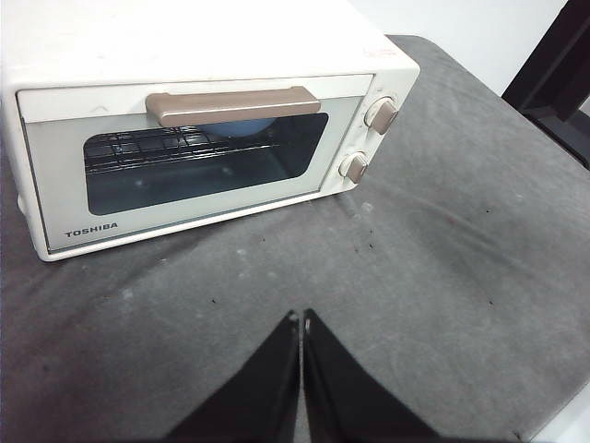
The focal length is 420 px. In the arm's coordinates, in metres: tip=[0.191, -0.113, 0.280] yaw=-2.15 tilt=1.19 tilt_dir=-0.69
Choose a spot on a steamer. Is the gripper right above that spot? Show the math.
Steamer: pixel (184, 36)
Spot straight below the gripper: below the image
Error right in the image ≈ -0.083 m
Error up in the image ≈ 0.261 m
Image right, in the arm's axes = (cos(yaw), sin(yaw)) = (cos(-2.15), sin(-2.15)) = (-0.547, -0.837)
Image up, in the arm's axes = (-sin(yaw), cos(yaw)) = (0.837, -0.547)
Move = error right * image right + error up * image up = -0.083 * (-0.547, -0.837) + 0.261 * (0.837, -0.547) = (0.264, -0.073) m
Target = tip + move = (0.191, -0.113) + (0.264, -0.073) = (0.455, -0.186) m
Length of the move = sqrt(0.264^2 + (-0.073)^2) = 0.274 m
Lined up (within 0.02 m)? 0.274 >= 0.02, so no
